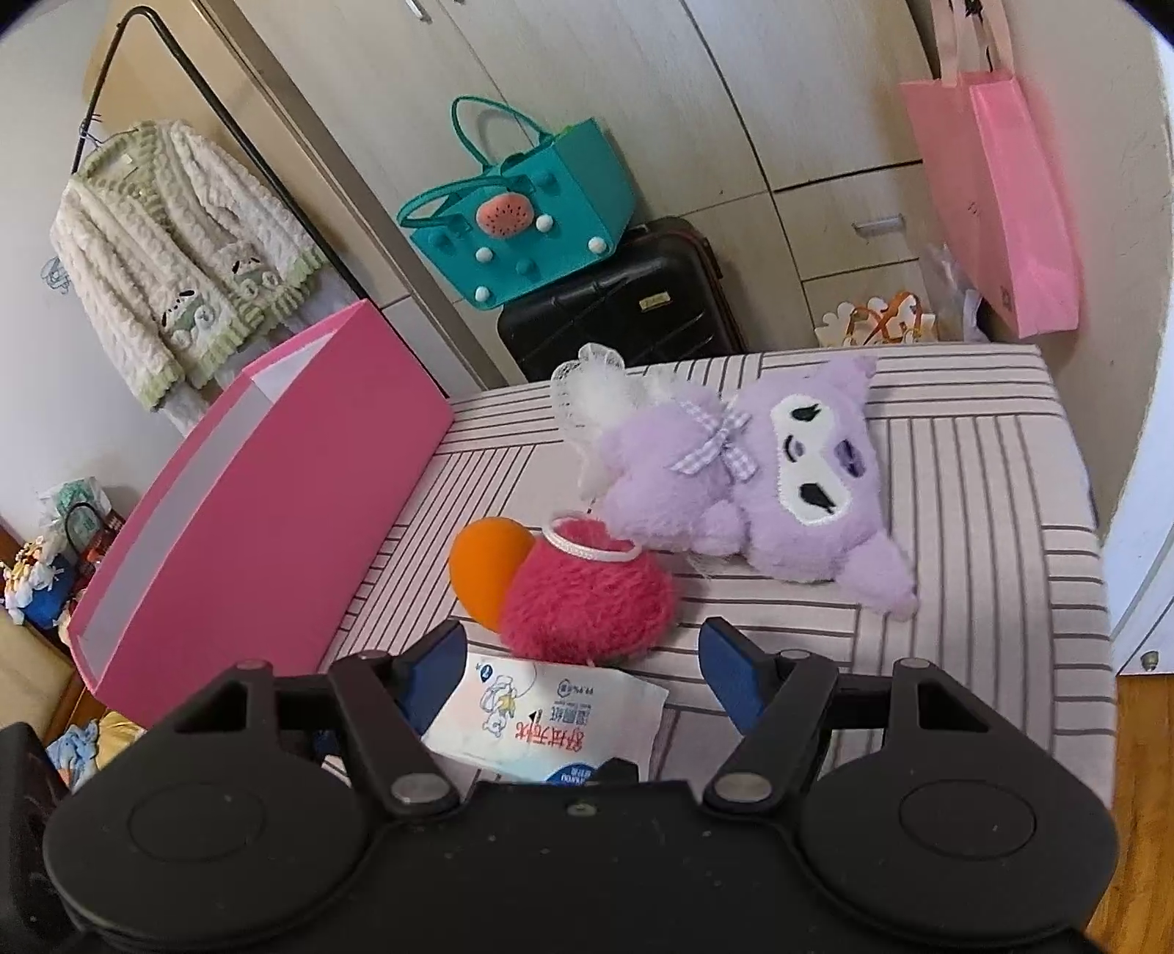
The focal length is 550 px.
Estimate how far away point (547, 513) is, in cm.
27.5
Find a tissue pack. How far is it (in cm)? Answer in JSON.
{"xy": [551, 726], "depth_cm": 17.0}
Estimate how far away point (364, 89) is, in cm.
74.9
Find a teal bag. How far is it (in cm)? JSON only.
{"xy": [521, 213], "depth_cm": 72.2}
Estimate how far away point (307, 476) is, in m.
0.280
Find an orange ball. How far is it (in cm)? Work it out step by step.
Position in the image: (487, 565)
Edges: (465, 610), (504, 517)
Size in the image = √((504 - 465)² + (610 - 517)²) = 101 px
Physical size ≈ 4.2 cm
Distance = focal length · physical size / size in the image = 550 · 4.2 / 101 = 22.9 cm
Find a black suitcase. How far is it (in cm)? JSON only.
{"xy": [624, 301], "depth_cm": 79.3}
